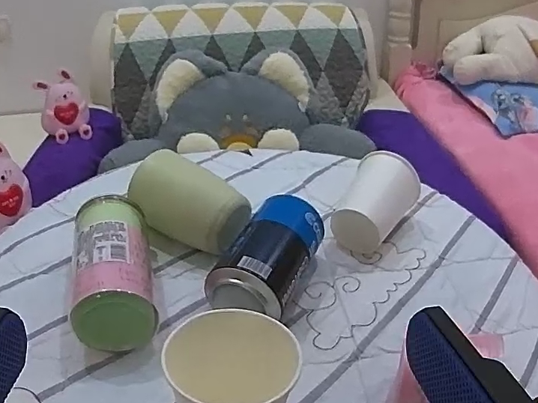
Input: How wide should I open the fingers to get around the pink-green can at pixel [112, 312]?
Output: Approx. 2.4 inches
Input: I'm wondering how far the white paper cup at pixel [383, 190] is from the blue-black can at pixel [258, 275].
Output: Approx. 6.6 inches
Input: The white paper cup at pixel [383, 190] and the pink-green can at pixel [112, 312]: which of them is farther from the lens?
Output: The white paper cup
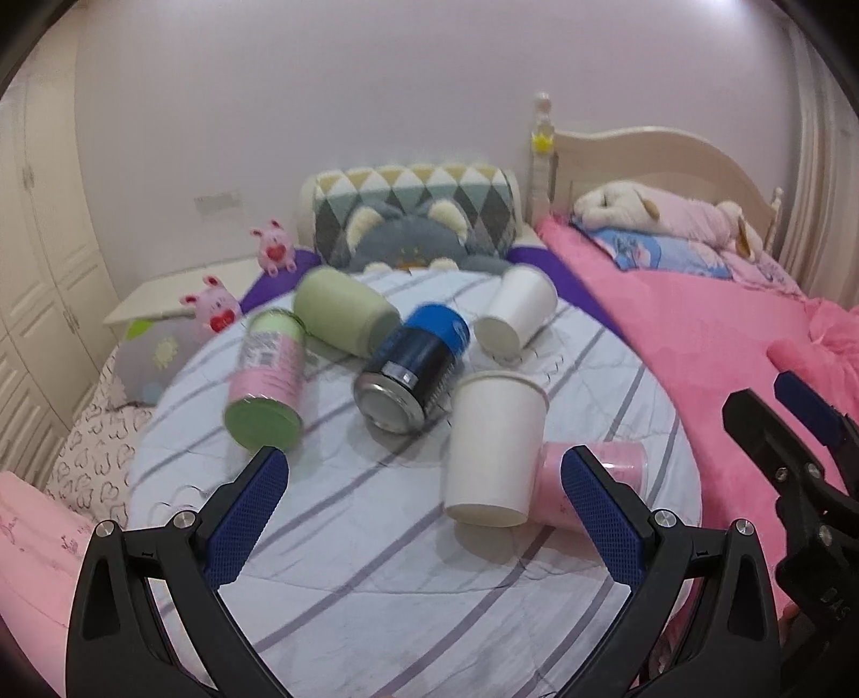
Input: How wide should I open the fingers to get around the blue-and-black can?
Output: Approx. 2.5 inches
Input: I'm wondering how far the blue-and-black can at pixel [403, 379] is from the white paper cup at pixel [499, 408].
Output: Approx. 2.9 inches
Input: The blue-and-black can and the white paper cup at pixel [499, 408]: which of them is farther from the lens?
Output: The blue-and-black can
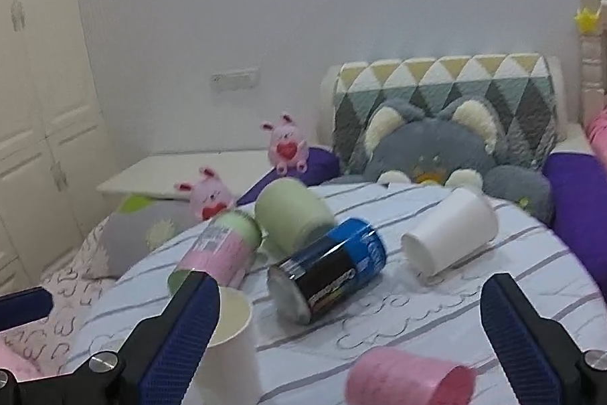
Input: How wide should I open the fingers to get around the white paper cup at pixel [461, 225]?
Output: Approx. 2.4 inches
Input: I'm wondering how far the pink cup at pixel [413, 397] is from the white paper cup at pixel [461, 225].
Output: Approx. 8.6 inches
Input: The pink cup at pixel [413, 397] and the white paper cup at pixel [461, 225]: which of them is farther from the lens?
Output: The white paper cup
